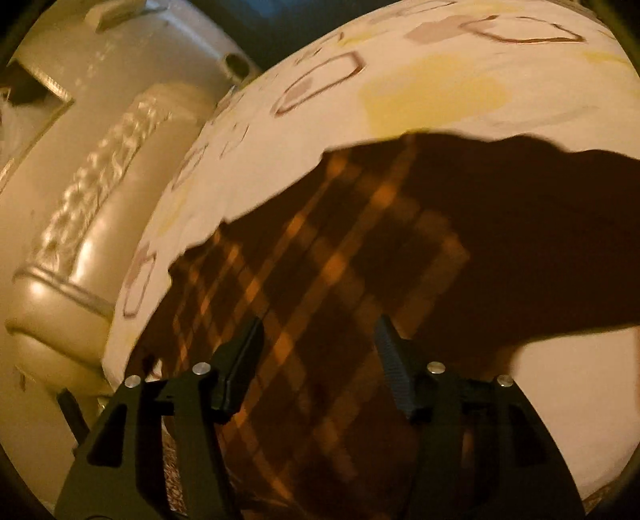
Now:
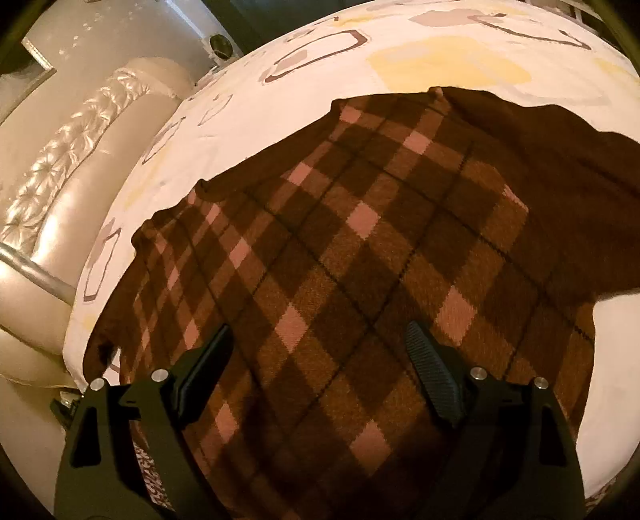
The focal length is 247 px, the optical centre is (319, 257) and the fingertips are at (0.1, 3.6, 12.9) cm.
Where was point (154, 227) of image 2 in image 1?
[187, 261]
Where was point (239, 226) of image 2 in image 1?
[252, 268]
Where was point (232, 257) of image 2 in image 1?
[248, 292]
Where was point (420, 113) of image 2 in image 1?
[391, 163]
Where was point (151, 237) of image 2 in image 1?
[185, 269]
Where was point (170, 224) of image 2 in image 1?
[200, 260]
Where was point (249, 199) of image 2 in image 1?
[260, 244]
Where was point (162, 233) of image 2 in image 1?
[194, 267]
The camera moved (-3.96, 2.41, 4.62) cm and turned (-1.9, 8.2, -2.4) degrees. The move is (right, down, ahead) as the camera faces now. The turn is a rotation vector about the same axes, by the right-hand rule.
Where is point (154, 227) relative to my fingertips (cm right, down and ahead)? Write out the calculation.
In image 1: (187, 261)
Lens distortion: too large to triangulate
Estimated depth ≈ 25.7 cm
Right of the camera ≈ -20.7 cm
Down from the camera ≈ -3.8 cm
Offset = (right, down, depth) - fingertips = (-20.7, -3.8, 25.7) - (0.1, 3.6, 12.9) = (-20.8, -7.4, 12.8) cm
Between the fingers? no
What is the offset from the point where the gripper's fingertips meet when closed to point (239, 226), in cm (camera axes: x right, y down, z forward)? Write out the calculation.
In image 1: (252, 268)
Lens distortion: too large to triangulate
Estimated depth ≈ 19.0 cm
Right of the camera ≈ -6.5 cm
Down from the camera ≈ -2.5 cm
Offset = (right, down, depth) - fingertips = (-6.5, -2.5, 19.0) - (0.1, 3.6, 12.9) = (-6.6, -6.1, 6.1) cm
Between the fingers? no
